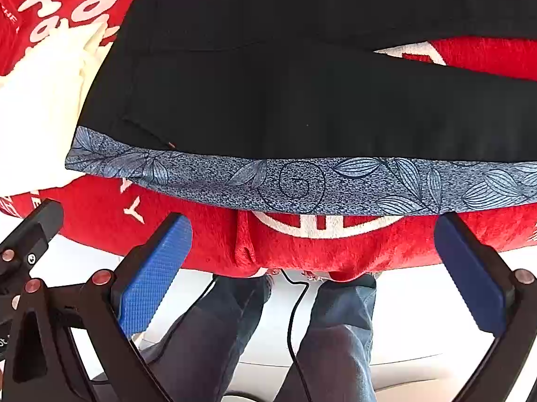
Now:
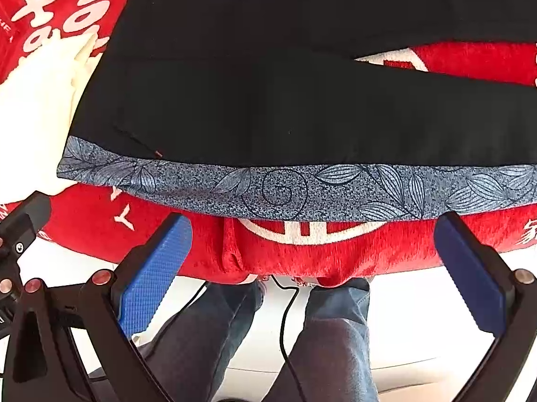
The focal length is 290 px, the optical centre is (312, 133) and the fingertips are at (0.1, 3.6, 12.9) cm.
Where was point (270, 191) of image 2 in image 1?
[287, 183]
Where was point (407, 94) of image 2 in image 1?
[422, 89]
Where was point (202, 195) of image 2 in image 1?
[217, 188]
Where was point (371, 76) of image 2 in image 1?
[386, 70]
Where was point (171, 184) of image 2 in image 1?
[184, 176]
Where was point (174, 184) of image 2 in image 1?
[188, 176]
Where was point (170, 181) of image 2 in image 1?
[183, 173]
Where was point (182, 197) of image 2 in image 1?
[196, 189]
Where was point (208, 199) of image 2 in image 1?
[223, 191]
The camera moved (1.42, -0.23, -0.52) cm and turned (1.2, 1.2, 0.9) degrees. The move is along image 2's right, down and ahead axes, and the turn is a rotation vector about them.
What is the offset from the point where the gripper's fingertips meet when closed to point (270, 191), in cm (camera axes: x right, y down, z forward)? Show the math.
In image 1: (287, 183)
Lens distortion: small
Corrected for the turn = (287, 183) rotated by (-1.2, -1.2, -0.9) degrees = (282, 190)
Shift in x = 282 - 270 = 12 px
Pixels from centre = 282 - 312 = -30 px
Depth = (focal length × move right - pixels from centre × move ahead) / shift = (290 × 1.42 - (-30) × (-0.52)) / 12 = (411.8 - 15.6) / 12 = 396.2 / 12 = 33.0 cm
Right of the camera ≈ -5.0 cm
Down from the camera ≈ 6.8 cm
From the fingertips = (right, down, depth) - fingertips = (-5.0, 6.8, 33.0) - (0.1, 3.6, 12.9) = (-5.1, 3.2, 20.1) cm
Between the fingers? no
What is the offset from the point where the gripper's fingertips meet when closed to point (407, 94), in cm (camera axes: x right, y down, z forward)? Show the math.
In image 1: (422, 89)
Lens distortion: too large to triangulate
Depth ≈ 34.8 cm
Right of the camera ≈ 11.9 cm
Down from the camera ≈ -4.8 cm
From the fingertips = (right, down, depth) - fingertips = (11.9, -4.8, 34.8) - (0.1, 3.6, 12.9) = (11.8, -8.4, 21.9) cm
Between the fingers? no
